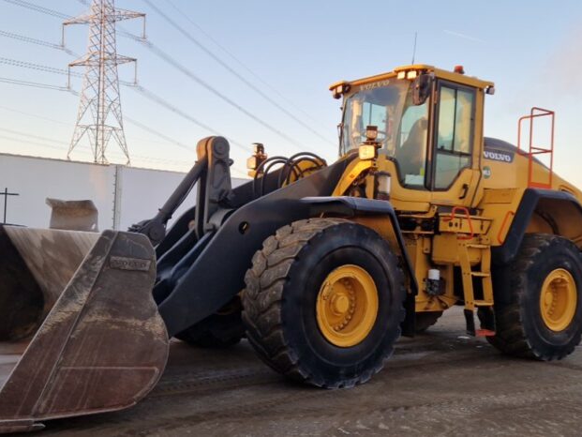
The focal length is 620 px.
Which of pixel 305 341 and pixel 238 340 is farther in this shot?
pixel 238 340

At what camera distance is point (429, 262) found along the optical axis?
6239 mm

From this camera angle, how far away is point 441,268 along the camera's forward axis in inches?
246

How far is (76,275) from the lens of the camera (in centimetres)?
349

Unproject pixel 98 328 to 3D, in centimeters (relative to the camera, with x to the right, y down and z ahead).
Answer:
(-110, 63, 352)

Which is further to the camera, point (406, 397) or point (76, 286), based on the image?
point (406, 397)

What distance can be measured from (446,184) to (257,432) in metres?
3.63

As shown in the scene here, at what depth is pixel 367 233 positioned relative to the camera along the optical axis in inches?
194

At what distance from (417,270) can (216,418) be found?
2.84 meters

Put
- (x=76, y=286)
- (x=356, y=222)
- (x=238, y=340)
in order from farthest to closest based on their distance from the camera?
(x=238, y=340) → (x=356, y=222) → (x=76, y=286)

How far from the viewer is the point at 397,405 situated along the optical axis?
439 cm

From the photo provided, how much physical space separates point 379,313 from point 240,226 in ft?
4.26

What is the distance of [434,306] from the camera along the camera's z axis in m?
6.04

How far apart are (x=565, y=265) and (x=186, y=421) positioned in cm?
443

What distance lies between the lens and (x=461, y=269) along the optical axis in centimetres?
595

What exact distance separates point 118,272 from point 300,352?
1.50 m

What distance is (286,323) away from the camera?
4.36 meters

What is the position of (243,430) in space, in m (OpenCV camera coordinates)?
(-0.29, 1.27, 3.72)

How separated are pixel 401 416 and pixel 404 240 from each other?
6.62 feet

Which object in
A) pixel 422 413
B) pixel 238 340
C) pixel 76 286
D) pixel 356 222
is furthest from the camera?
pixel 238 340

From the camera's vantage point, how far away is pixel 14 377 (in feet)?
10.5

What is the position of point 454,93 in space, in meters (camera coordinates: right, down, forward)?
(1.67, -1.29, 6.45)

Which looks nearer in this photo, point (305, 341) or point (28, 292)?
point (305, 341)
